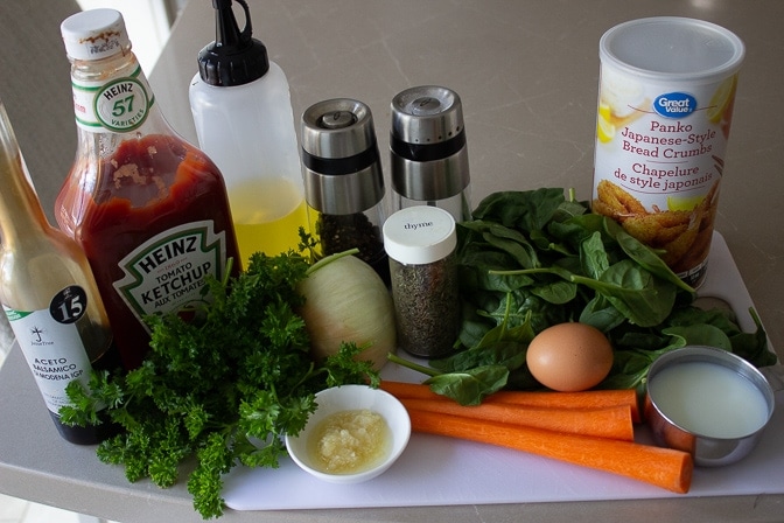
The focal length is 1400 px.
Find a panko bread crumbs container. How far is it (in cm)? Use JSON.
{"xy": [664, 133], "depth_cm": 88.3}
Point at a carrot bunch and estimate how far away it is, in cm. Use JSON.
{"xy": [553, 430], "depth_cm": 86.8}
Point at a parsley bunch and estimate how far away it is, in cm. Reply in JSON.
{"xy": [217, 384], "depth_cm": 87.9}
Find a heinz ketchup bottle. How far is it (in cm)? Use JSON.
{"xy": [135, 188], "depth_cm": 85.8}
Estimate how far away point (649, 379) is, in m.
0.856
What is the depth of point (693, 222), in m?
0.931
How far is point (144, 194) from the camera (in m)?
0.860
